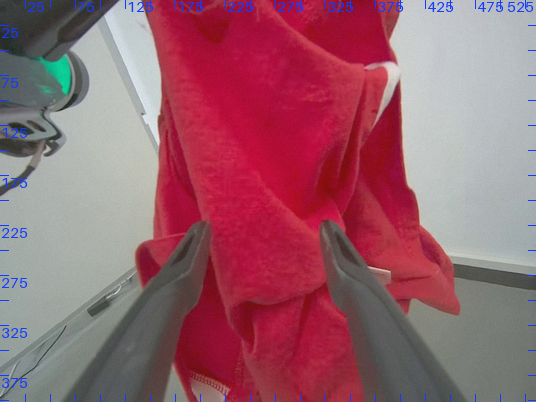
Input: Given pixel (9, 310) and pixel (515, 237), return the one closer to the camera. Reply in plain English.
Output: Between pixel (9, 310) and pixel (515, 237), the lens is nearest to pixel (515, 237).
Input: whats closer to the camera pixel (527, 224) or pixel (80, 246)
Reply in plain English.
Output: Of pixel (527, 224) and pixel (80, 246), the lower depth value goes to pixel (527, 224).
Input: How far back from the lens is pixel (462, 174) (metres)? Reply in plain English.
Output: The distance from the camera to pixel (462, 174) comes out to 0.508 metres.
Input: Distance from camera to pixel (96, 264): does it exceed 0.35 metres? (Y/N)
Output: Y
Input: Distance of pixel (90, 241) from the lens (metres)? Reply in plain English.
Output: The image puts pixel (90, 241) at a depth of 0.781 metres.
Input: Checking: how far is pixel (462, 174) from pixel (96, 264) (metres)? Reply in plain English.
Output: The direct distance between pixel (462, 174) and pixel (96, 264) works out to 0.947 metres.
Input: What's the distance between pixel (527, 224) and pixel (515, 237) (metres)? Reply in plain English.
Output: The distance separating pixel (527, 224) and pixel (515, 237) is roughly 0.034 metres.
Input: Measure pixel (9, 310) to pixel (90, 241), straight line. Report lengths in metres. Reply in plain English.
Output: Pixel (9, 310) and pixel (90, 241) sit about 0.242 metres from each other.
